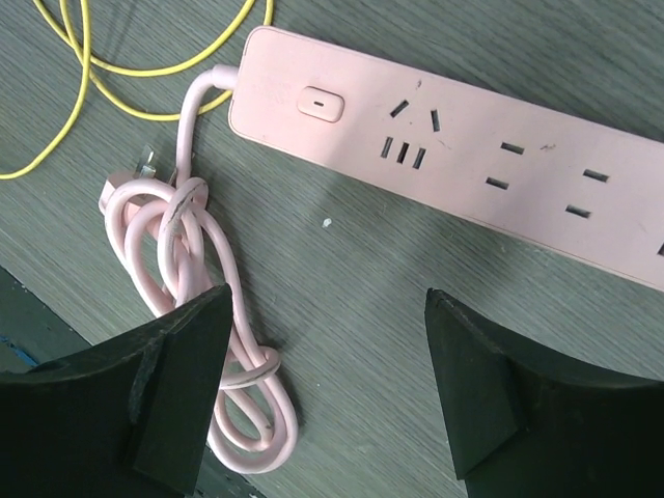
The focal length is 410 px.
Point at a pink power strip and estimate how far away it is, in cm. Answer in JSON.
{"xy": [571, 186], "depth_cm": 13.5}
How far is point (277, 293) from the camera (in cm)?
22.2
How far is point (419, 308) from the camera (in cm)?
19.8
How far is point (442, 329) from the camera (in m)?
0.125
